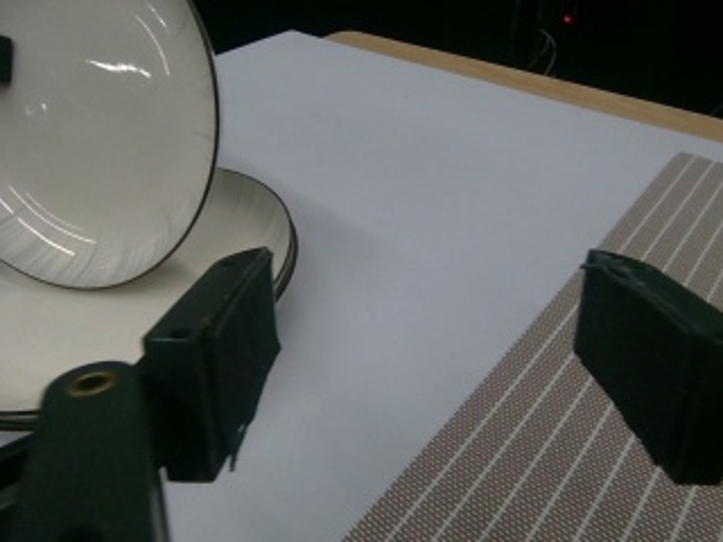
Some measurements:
Input: How far apart, point to point, are the held plate @ x=68, y=147 and the flat plate @ x=10, y=339?
Output: 10.2cm.
Input: Depth-wise, the flat plate @ x=10, y=339 or the surface at x=48, y=416: which comes first?
Output: The surface at x=48, y=416.
Input: Give the depth of the held plate @ x=68, y=147 relative to the camera.
Output: 26.7cm.
Input: Tell me the distance between the camera and the surface at x=572, y=430.
Output: 20.0cm.
